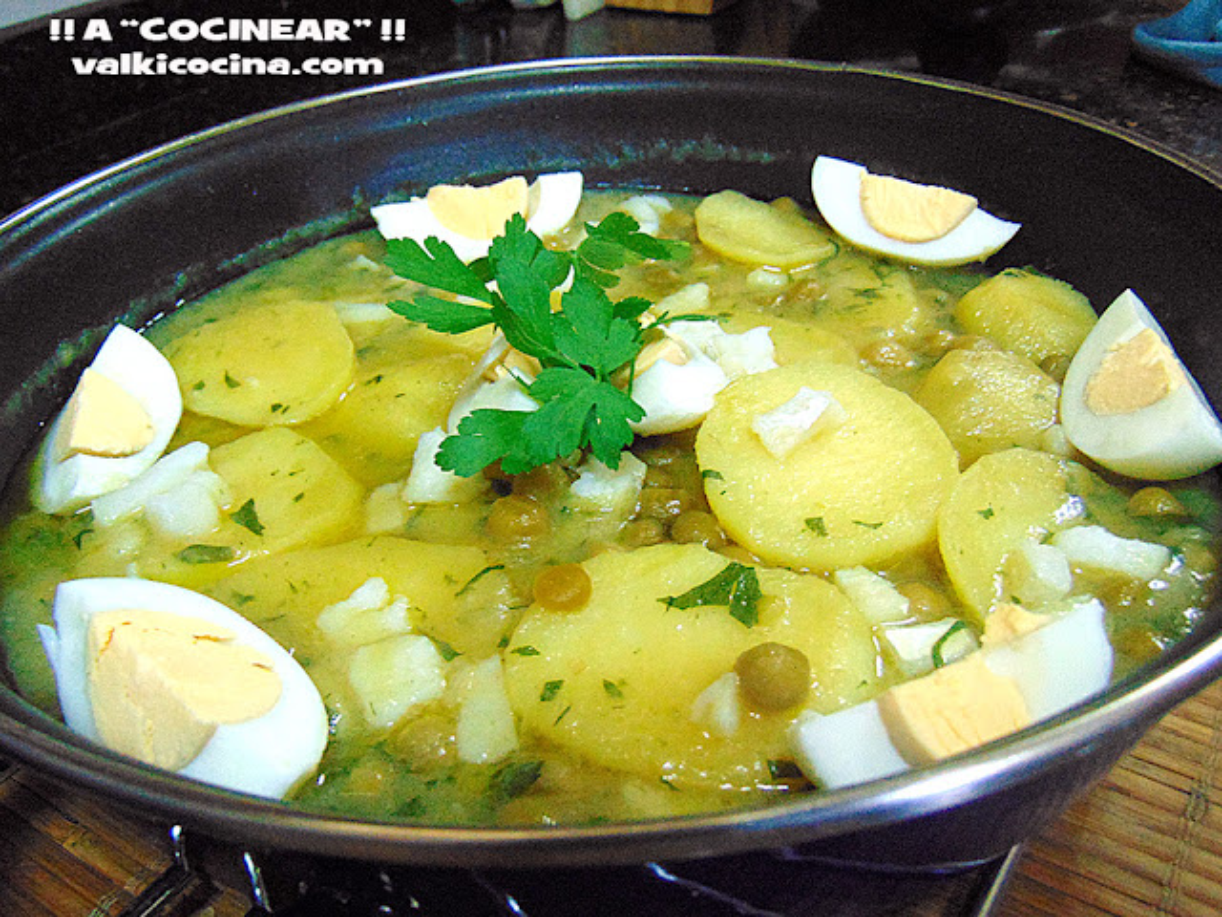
the hard-boiled egg wedge at (x=961, y=700) actual length: 5.3 cm
the egg yolk at (x=170, y=684) grip opening: 3.2 cm
the yellow potato at (x=671, y=663) observed depth: 24.6 cm
